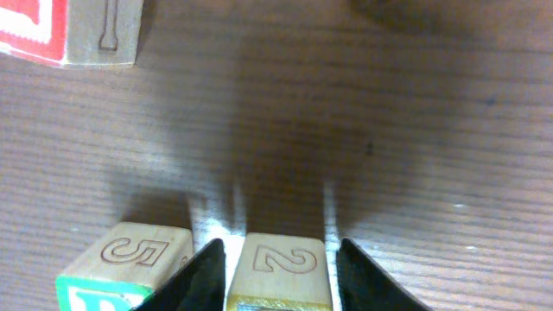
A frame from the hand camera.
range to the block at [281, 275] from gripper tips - 1.1 centimeters
